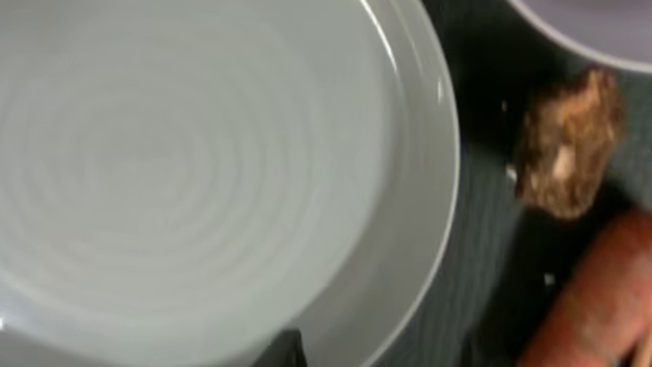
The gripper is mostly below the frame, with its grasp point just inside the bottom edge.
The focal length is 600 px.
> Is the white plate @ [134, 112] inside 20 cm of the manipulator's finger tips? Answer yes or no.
yes
